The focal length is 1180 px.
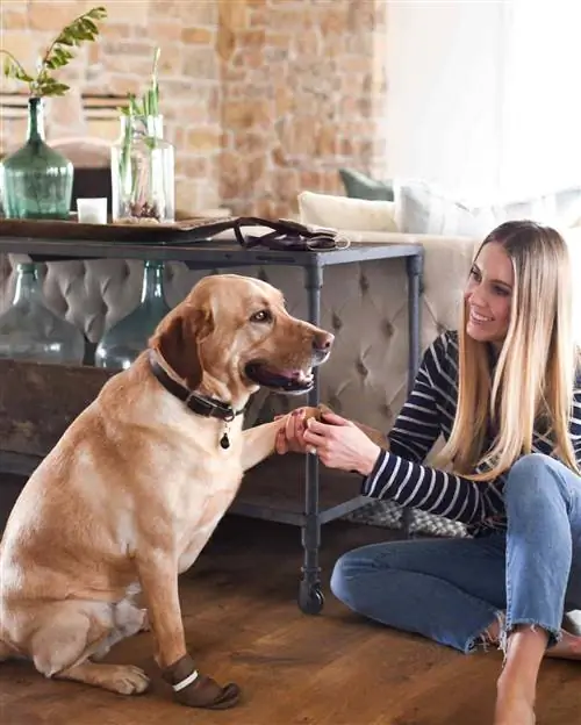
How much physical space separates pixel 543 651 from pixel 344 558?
0.65 meters

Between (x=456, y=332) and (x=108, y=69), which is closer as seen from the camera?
(x=456, y=332)

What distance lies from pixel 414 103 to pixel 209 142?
1.21m

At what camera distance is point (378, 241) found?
9.95ft

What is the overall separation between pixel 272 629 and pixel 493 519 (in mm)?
544

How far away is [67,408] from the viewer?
3.11 m

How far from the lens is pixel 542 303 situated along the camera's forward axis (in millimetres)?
2299

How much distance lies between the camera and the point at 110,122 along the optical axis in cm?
605

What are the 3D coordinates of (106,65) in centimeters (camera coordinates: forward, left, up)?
(604, 94, 151)

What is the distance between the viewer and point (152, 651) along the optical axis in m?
2.45

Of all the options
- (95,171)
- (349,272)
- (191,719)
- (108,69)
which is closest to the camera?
(191,719)

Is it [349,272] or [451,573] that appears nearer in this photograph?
[451,573]

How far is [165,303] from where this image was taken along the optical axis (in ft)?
10.6

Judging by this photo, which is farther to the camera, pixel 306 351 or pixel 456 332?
pixel 456 332

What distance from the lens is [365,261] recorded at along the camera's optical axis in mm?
3062

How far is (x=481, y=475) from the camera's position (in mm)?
2344

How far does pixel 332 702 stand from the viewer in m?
2.21

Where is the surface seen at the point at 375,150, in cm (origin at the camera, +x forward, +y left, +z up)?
(607, -44, 109)

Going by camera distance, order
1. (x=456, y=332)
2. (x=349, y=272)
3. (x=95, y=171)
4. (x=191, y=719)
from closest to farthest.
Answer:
(x=191, y=719)
(x=456, y=332)
(x=349, y=272)
(x=95, y=171)

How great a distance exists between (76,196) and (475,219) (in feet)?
5.26

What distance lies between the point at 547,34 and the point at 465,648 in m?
3.81

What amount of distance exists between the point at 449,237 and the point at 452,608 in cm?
100

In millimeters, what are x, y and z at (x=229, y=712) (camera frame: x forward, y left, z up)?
(2168, 112, -641)
